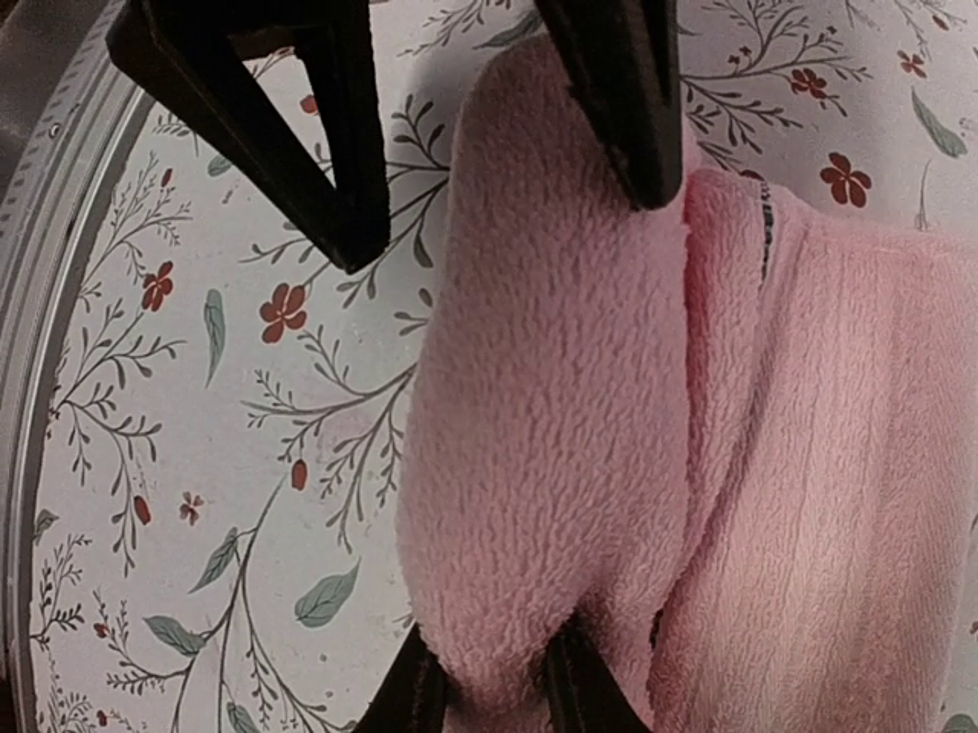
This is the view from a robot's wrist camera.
- Could you estimate how far the pink towel at (627, 451) is from the fingertips of the gripper, in centimeters?
- 4.6 cm
